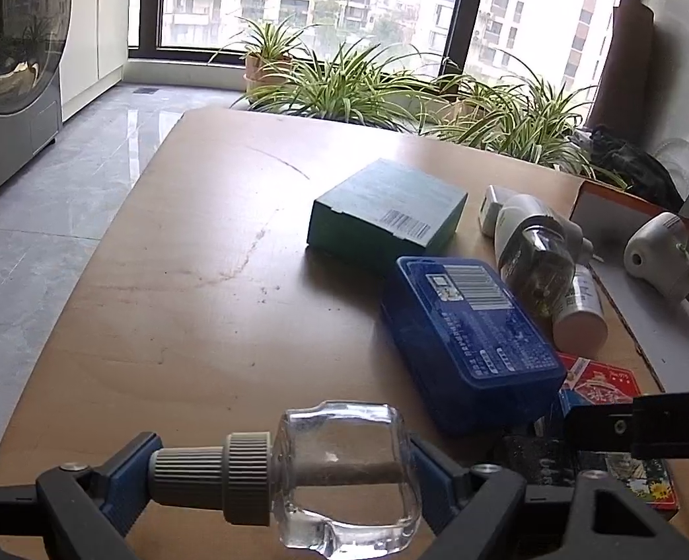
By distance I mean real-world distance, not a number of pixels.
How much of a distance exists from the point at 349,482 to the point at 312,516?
0.50 inches

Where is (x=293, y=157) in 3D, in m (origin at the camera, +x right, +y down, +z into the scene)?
(-0.041, -0.102, 0.402)

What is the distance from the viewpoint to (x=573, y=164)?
1.29m

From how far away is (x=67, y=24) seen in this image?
0.98m

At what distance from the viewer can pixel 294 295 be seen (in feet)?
0.84

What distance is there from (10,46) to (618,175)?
163.6 cm

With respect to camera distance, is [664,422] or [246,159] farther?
[246,159]

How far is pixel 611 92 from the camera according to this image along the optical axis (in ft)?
5.04

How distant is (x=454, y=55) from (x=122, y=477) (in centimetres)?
201.1

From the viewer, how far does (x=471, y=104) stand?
1.47 meters

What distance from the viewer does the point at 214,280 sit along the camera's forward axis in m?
0.25

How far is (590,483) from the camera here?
8.7cm

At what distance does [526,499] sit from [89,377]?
17.5 centimetres

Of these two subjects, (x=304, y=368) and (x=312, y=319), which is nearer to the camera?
(x=304, y=368)

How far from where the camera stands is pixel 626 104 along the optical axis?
1.55 m

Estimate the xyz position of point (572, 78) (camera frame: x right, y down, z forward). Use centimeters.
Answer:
(98.8, -87.1, 183.2)

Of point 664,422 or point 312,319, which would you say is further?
point 312,319

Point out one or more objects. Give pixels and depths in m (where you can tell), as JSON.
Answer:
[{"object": "clear glass bottle", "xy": [341, 480]}, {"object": "wooden worktop", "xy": [185, 289], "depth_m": 0.244}]
